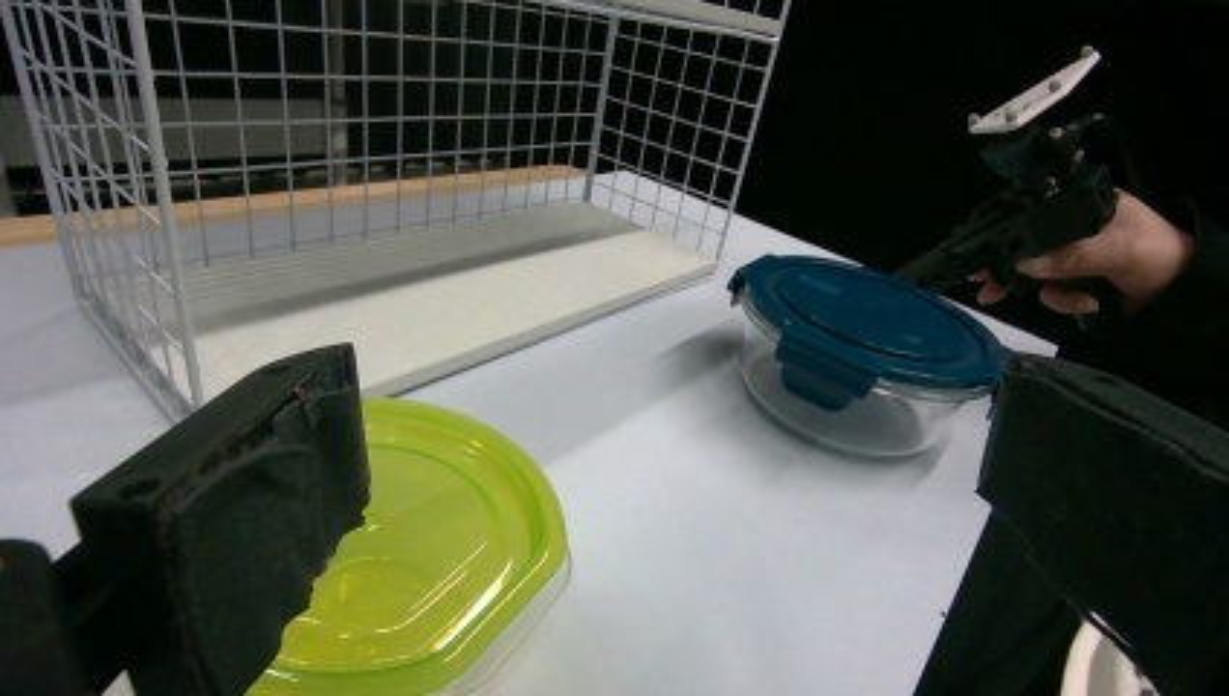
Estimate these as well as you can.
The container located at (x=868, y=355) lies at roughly 0.316m from the camera.
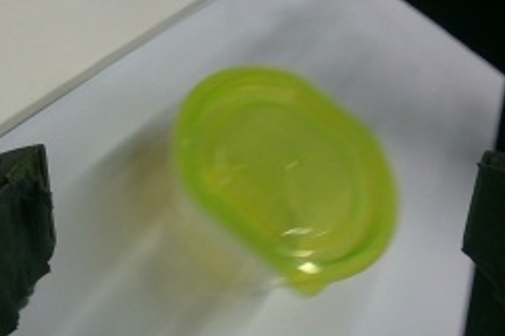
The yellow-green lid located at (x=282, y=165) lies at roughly 0.200m from the camera.
